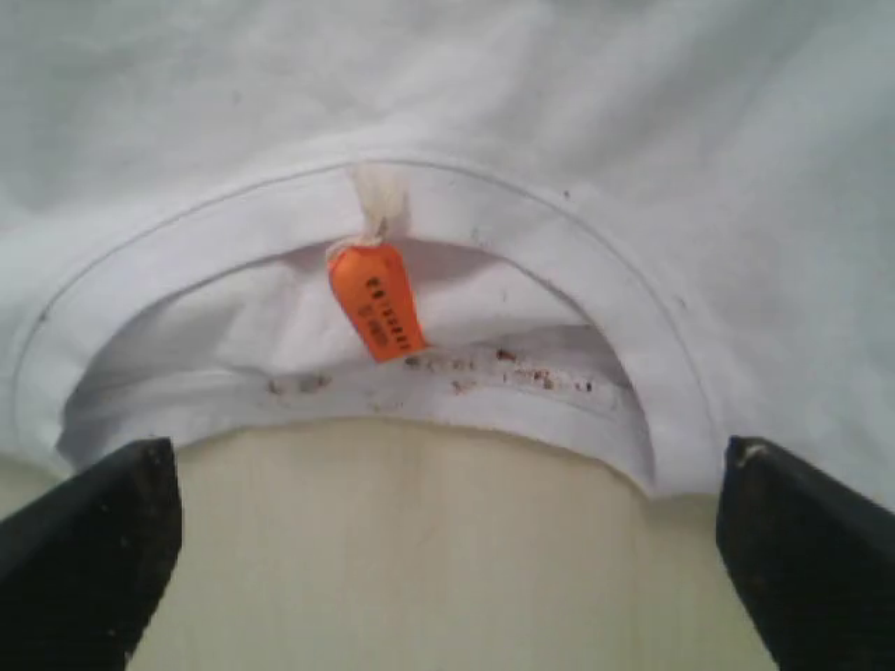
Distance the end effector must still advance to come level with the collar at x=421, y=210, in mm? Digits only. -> 88
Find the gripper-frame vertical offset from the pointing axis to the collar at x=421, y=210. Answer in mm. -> 29 up
